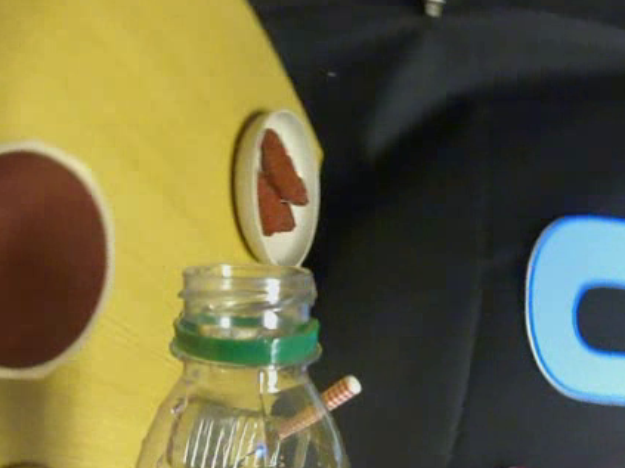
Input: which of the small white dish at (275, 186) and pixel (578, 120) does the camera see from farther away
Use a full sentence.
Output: Of the small white dish at (275, 186) and pixel (578, 120), the one farther from the camera is pixel (578, 120).
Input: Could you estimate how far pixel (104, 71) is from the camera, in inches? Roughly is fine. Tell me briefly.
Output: The z-distance from the camera to pixel (104, 71) is 13in.
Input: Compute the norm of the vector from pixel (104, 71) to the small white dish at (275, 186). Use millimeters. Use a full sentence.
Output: The small white dish at (275, 186) lies at a distance from pixel (104, 71) of about 274mm.
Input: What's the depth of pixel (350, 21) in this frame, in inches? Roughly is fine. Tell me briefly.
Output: Pixel (350, 21) lies at roughly 36in from the camera.
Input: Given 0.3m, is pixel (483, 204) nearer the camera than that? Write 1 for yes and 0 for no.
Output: 0
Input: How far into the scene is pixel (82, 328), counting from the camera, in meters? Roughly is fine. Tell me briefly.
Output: The camera is separated from pixel (82, 328) by 0.15m.
